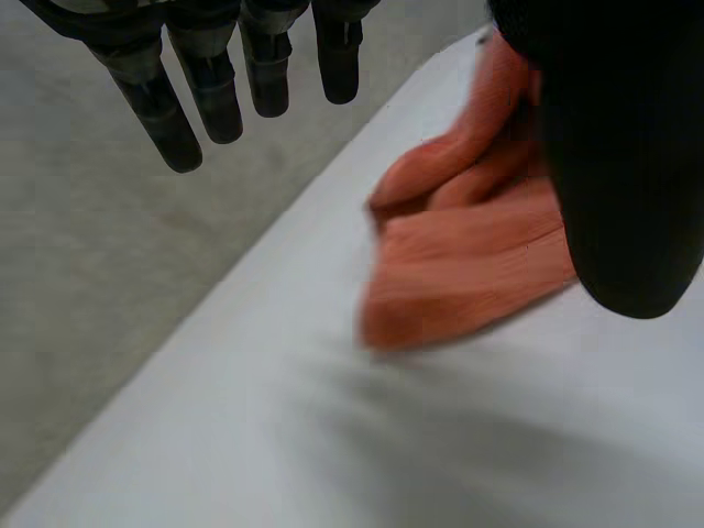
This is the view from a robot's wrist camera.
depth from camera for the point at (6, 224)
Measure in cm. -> Approx. 49.2 centimeters
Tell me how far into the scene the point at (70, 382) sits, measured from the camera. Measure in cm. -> Approx. 53.3 centimeters
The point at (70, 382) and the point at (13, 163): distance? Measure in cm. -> Approx. 27.0 centimeters
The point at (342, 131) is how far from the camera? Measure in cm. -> Approx. 77.9 centimeters
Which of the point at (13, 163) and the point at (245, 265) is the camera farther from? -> The point at (245, 265)
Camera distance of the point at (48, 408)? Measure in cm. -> Approx. 51.9 centimeters
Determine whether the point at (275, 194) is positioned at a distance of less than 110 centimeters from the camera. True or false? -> True
